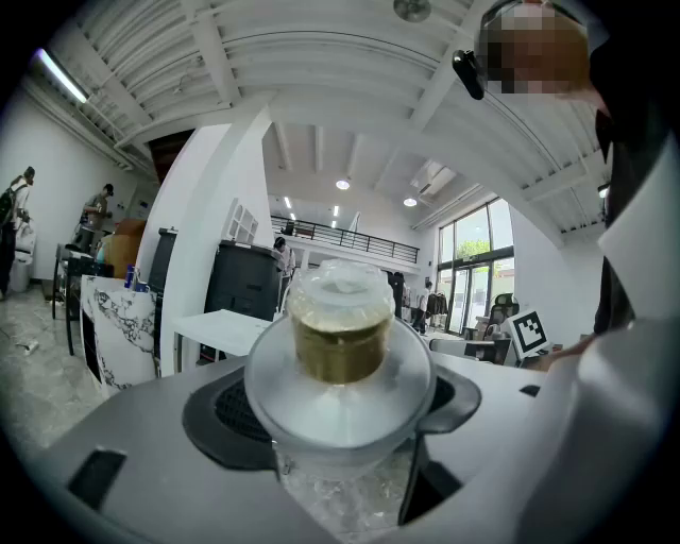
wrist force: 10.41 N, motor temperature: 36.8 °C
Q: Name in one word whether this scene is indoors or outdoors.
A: Indoors
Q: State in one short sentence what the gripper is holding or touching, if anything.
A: It appears to be holding a gold-coloured cup-like object with clear plastic on top.
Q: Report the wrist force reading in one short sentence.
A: The wrist force is 10.41 N.
Q: what is distance of the spot at (340,352) to the camera
A: 5.9 centimeters
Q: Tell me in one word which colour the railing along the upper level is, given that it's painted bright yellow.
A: Black
